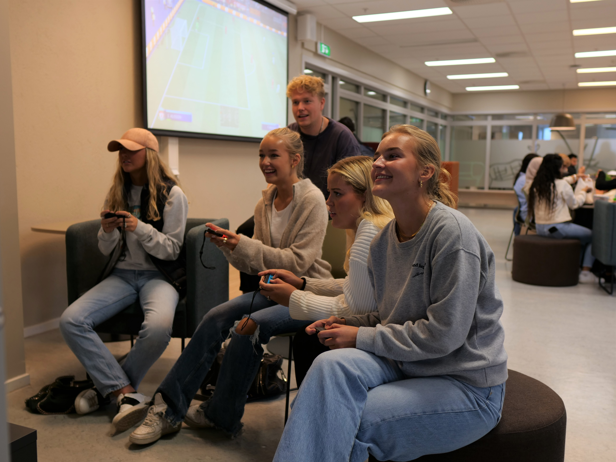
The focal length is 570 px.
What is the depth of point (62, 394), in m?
2.550
